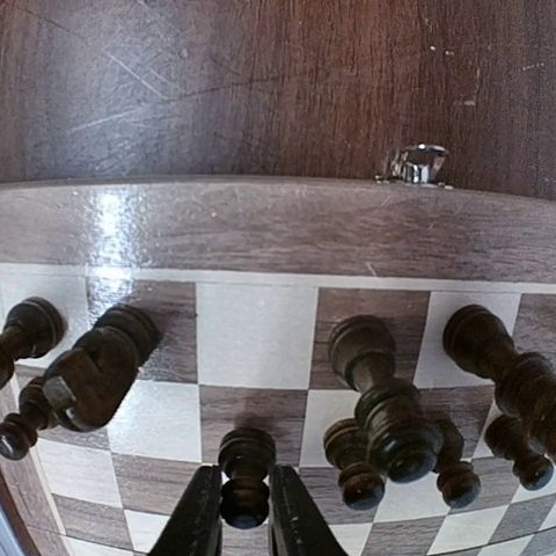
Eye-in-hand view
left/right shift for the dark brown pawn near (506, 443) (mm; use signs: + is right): +83
